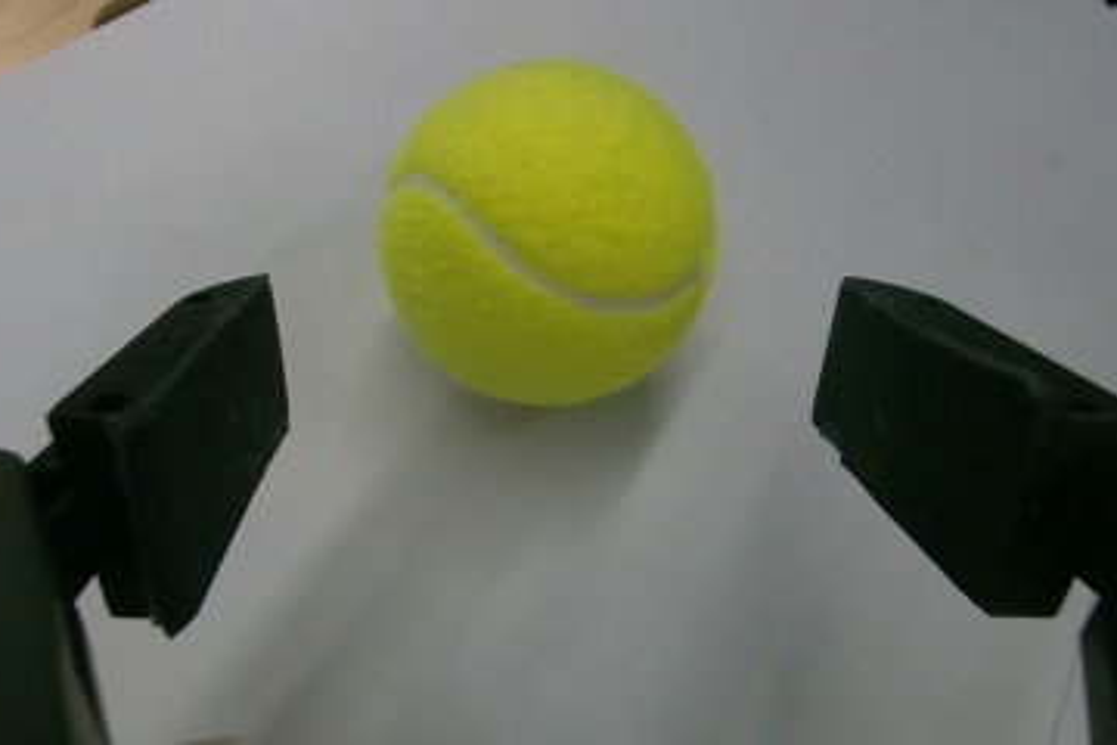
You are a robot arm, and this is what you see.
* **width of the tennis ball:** 60 mm.
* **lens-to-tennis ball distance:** 105 mm.
